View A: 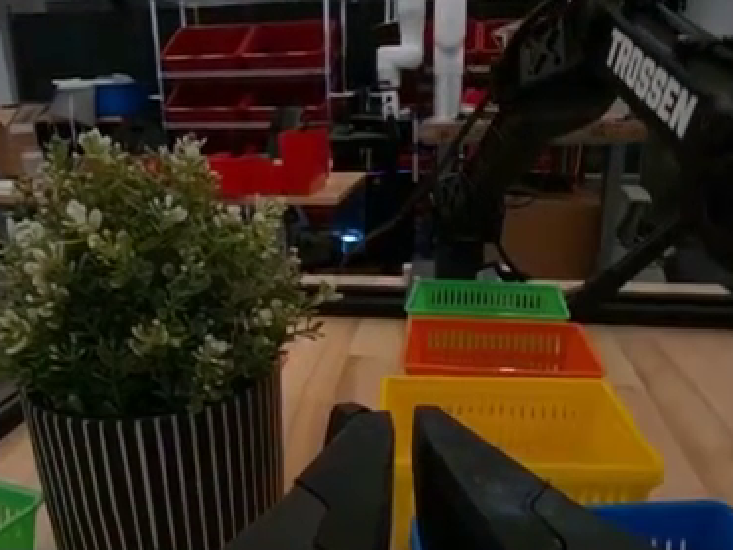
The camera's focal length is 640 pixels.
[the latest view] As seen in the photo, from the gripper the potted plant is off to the left.
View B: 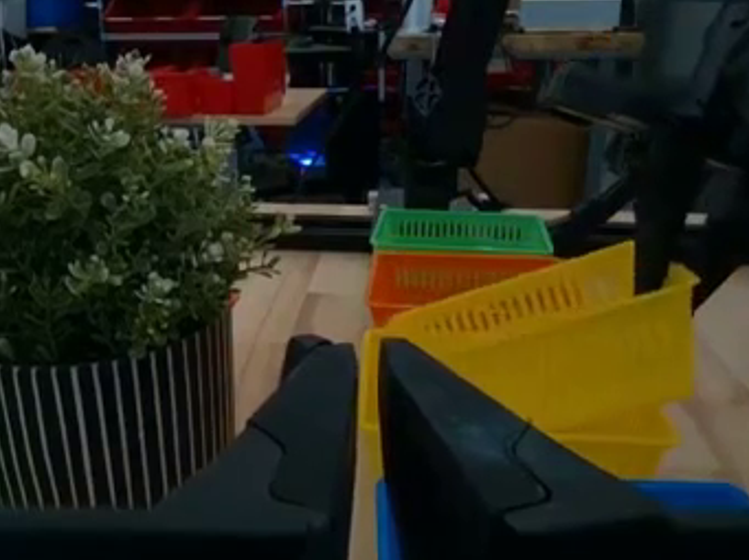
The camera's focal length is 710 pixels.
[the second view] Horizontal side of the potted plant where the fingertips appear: right
